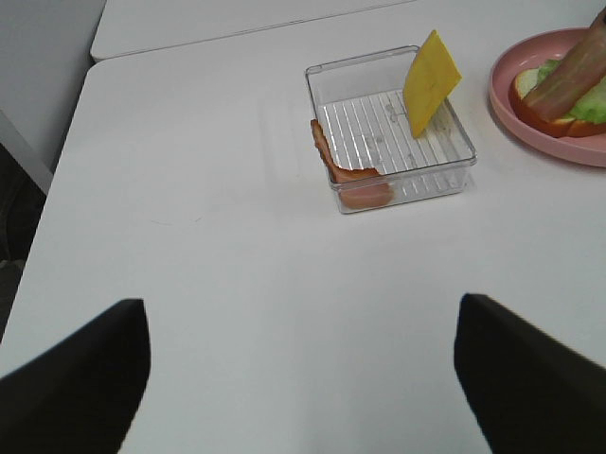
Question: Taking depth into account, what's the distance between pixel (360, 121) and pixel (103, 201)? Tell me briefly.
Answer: I get 0.297 metres.

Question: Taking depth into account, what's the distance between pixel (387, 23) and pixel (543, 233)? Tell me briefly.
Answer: I get 0.386 metres.

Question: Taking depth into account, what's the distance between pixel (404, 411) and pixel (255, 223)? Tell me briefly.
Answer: I get 0.217 metres.

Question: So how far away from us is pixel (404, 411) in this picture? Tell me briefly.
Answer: Its depth is about 0.330 metres.

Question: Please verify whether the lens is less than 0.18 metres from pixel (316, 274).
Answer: No

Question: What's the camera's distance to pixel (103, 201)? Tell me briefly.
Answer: 0.507 metres from the camera.

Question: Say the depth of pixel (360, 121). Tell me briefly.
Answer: Looks like 0.535 metres.

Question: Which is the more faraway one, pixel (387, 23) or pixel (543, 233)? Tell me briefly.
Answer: Pixel (387, 23) is deeper.

